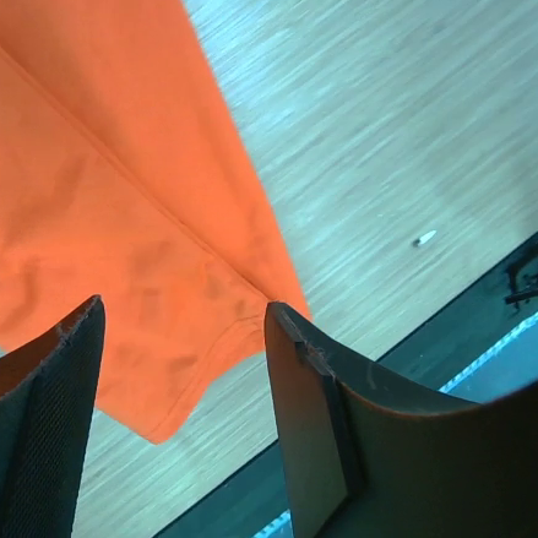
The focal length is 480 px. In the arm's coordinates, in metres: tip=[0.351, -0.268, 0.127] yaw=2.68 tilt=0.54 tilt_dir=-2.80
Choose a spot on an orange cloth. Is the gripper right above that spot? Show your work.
Orange cloth: pixel (23, 146)
Where the gripper would land: (100, 180)
Gap right in the image ≈ -0.034 m
Gap up in the image ≈ 0.021 m
Image right, in the arm's axes = (cos(yaw), sin(yaw)) = (cos(2.68), sin(2.68)) = (-0.895, 0.445)
Image up, in the arm's axes = (-sin(yaw), cos(yaw)) = (-0.445, -0.895)
Move = gap right × image right + gap up × image up = -0.034 × (-0.895, 0.445) + 0.021 × (-0.445, -0.895) = (0.021, -0.034) m
Goal = tip + move = (0.351, -0.268) + (0.021, -0.034) = (0.372, -0.302) m
Length of the move = √(0.021² + (-0.034)²) = 0.040 m
Lined up (within 0.02 m)? 0.040 ≥ 0.02, so no
